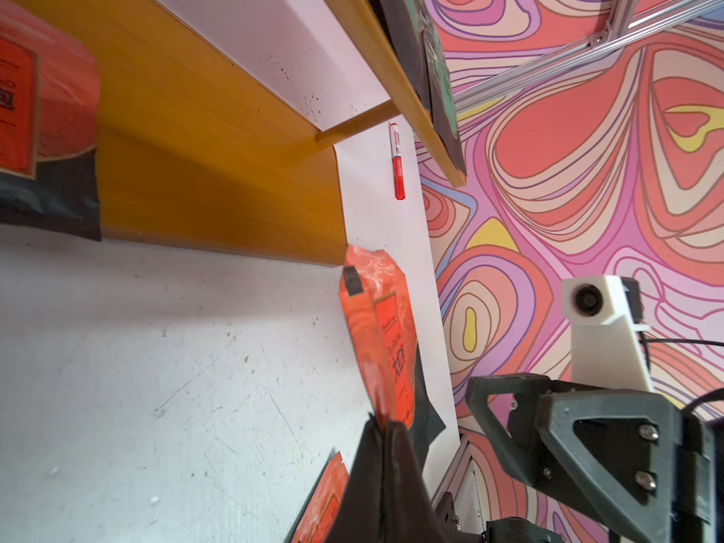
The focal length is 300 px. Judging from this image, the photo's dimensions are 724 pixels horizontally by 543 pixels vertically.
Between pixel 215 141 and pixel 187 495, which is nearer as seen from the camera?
pixel 187 495

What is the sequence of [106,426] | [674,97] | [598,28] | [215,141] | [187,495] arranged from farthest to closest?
[598,28] > [674,97] > [215,141] > [187,495] > [106,426]

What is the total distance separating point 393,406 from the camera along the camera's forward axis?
100 millimetres

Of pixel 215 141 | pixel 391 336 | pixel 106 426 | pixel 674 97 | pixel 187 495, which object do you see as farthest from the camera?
pixel 674 97

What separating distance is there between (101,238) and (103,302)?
0.028 meters

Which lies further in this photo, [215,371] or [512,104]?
[512,104]

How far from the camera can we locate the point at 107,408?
0.460ft

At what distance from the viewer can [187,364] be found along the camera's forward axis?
0.564 ft

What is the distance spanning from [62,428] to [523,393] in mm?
247

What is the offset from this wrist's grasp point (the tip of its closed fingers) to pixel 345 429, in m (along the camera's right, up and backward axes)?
(-0.021, -0.086, -0.185)

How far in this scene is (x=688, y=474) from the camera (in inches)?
5.90

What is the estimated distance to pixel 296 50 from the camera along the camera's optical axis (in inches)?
12.87

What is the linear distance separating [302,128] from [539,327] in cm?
58.1

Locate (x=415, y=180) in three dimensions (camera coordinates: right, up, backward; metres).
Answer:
(0.121, 0.187, -0.657)

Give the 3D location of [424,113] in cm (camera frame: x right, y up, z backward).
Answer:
(3.3, 7.7, -15.5)

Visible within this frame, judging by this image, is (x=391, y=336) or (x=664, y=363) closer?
(x=391, y=336)

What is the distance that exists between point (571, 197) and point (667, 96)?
23.9 centimetres

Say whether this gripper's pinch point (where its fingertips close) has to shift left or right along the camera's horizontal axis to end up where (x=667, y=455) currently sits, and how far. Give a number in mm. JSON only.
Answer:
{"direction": "right", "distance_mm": 151}

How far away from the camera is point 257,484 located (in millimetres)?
195

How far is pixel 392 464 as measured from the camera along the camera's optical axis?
74 mm

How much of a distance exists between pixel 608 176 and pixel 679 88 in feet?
0.625

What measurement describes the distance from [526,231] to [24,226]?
0.716 m

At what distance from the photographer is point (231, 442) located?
18.5cm

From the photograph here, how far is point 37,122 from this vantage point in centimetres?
12.5

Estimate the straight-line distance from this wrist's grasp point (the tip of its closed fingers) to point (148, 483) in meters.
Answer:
0.124

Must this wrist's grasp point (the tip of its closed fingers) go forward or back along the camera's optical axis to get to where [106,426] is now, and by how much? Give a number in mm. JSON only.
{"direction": "forward", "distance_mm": 43}

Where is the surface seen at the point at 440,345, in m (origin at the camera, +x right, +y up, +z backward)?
(0.158, -0.136, -0.594)
